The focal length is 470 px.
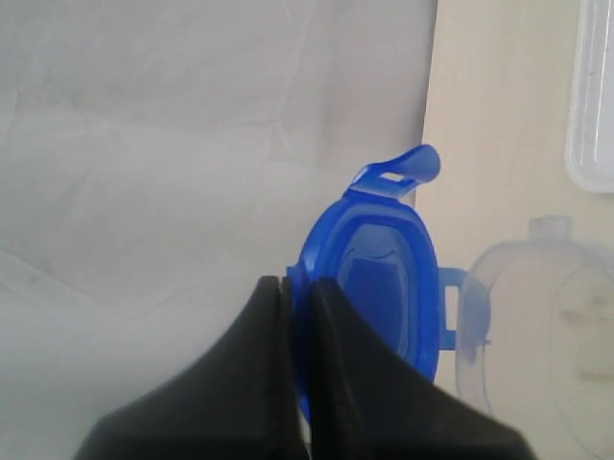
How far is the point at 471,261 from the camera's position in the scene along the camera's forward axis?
458 millimetres

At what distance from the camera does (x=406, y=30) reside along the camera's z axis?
0.57 metres

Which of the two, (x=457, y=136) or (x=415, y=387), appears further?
(x=457, y=136)

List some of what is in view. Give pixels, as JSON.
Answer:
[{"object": "blue lid", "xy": [379, 278]}, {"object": "clear container", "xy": [536, 331]}]

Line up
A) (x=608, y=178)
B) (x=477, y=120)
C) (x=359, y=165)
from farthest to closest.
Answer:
1. (x=359, y=165)
2. (x=477, y=120)
3. (x=608, y=178)

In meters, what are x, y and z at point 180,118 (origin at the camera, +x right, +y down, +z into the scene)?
(-0.136, -0.099, 0.517)

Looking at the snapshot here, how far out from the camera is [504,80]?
0.44 meters

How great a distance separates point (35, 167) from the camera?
1.600ft

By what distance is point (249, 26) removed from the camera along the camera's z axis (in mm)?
531

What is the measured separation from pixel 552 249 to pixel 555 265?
0.50 inches

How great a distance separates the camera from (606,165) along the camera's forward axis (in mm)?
322

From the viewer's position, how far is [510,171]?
415 mm

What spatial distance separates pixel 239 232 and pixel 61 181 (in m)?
0.19

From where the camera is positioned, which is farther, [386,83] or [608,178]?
[386,83]

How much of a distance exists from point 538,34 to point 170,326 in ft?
1.48

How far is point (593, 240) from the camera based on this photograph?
1.073 ft

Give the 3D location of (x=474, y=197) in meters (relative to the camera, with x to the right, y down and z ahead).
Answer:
(0.165, -0.011, 0.463)

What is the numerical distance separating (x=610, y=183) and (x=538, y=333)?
0.413 ft
